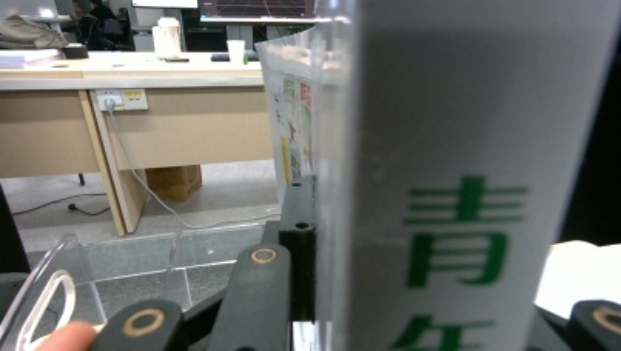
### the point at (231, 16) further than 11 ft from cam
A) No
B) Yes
A)

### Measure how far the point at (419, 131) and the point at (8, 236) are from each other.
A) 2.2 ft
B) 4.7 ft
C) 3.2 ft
B)

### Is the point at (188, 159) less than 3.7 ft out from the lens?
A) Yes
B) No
B)

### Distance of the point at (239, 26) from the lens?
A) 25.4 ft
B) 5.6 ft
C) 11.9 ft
B)

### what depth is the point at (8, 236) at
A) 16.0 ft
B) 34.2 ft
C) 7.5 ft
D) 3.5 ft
D)

